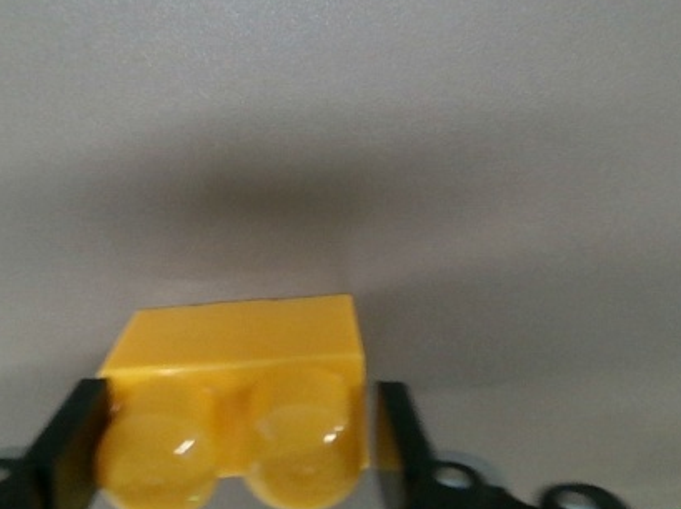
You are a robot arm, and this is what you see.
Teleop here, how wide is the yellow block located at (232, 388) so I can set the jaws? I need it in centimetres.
Best guess: 5.7 cm.

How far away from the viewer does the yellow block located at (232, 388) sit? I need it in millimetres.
149 mm, roughly.

